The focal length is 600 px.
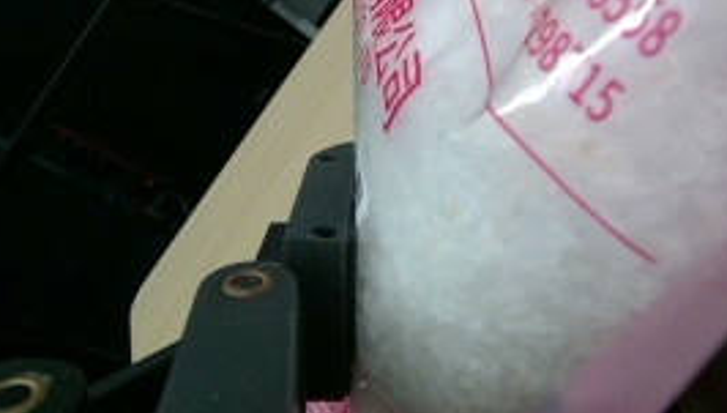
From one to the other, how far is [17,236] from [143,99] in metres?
0.451

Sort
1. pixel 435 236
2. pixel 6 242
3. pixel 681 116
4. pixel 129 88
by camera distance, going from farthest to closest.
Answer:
pixel 129 88 > pixel 6 242 > pixel 435 236 > pixel 681 116

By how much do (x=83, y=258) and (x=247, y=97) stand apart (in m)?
0.600

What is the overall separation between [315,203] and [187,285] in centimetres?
41.9

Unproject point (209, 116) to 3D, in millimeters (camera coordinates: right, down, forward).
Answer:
(-428, -253, 1685)

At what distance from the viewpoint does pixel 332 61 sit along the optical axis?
47.8 centimetres

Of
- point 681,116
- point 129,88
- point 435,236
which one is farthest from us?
point 129,88

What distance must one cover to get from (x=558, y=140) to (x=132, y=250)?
164.6 centimetres

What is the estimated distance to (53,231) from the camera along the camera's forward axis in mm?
1496

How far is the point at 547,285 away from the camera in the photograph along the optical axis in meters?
0.061

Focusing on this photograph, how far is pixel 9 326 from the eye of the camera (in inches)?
60.49

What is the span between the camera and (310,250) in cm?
8.4

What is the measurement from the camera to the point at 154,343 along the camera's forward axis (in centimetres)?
48.1

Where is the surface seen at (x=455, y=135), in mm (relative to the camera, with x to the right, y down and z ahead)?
(11, -9, 72)

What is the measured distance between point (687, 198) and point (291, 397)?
0.137ft

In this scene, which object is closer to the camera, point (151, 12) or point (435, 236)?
point (435, 236)

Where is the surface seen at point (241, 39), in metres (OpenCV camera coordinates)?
(-0.331, -0.459, 1.647)

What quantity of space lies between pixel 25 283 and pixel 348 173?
5.394 ft

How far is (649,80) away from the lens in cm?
5.3

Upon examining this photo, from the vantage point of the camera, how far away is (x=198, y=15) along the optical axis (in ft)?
5.215

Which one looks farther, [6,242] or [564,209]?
[6,242]

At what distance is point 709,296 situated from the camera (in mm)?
53
